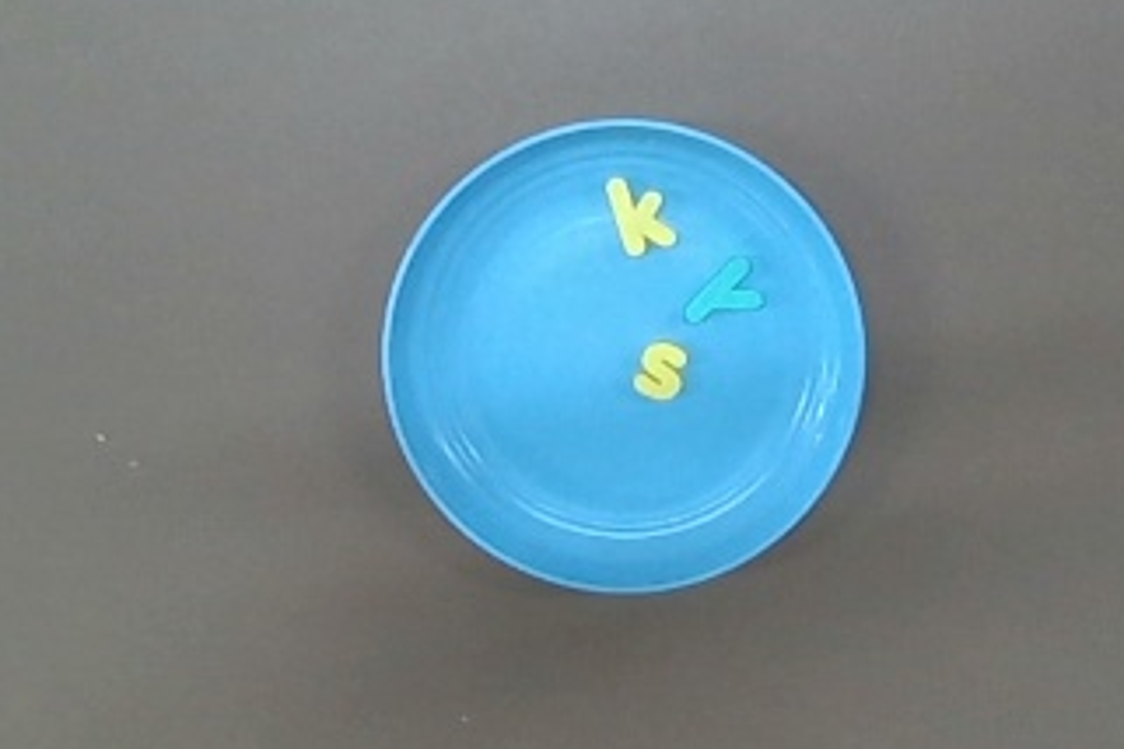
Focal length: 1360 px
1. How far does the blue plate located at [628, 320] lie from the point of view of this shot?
57.0 cm
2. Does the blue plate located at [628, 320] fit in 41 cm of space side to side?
yes
